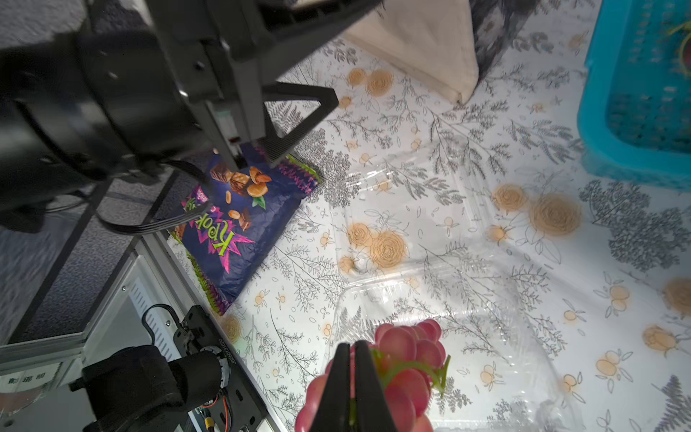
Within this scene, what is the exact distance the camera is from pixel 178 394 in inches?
10.80

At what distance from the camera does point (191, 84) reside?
0.11 metres

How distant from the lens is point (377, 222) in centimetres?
31.7

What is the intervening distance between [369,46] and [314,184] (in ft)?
0.70

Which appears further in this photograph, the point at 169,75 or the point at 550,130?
the point at 550,130

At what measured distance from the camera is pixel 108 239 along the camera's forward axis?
459 millimetres

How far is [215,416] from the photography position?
0.33 meters

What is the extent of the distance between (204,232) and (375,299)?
268 millimetres

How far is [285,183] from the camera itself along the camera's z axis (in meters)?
0.34

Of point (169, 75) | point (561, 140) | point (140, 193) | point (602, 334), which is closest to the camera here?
point (169, 75)

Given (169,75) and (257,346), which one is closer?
(169,75)

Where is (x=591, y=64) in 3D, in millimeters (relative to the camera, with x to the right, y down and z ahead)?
(171, -101, 170)

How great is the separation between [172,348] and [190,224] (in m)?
0.20

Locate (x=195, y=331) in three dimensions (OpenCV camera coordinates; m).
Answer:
(-0.239, 0.166, 0.377)

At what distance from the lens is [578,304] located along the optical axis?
229 mm

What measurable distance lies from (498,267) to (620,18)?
7.99 inches

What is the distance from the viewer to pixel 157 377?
0.26 meters

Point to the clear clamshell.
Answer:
(468,284)
